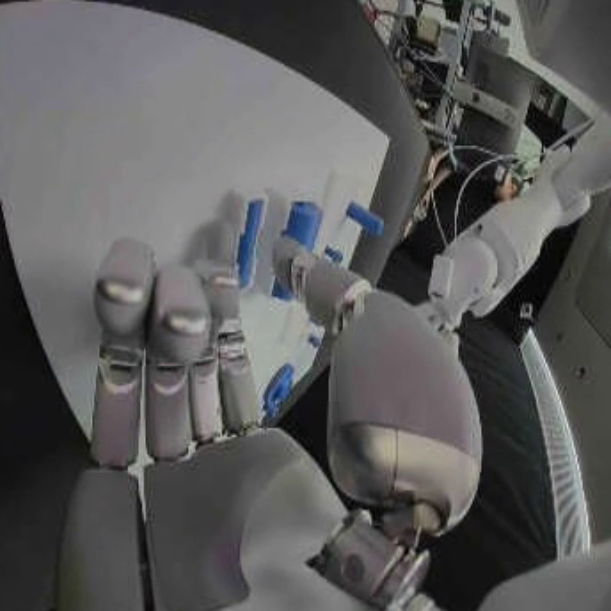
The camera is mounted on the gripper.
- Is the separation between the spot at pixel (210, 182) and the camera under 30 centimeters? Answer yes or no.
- Yes.
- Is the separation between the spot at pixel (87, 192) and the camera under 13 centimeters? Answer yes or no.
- Yes.
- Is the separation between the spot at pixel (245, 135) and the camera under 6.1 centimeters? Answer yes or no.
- No.
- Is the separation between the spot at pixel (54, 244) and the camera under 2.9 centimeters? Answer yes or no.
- No.
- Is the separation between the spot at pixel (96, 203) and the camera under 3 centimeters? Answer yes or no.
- No.
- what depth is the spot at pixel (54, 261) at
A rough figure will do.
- About 2 inches.
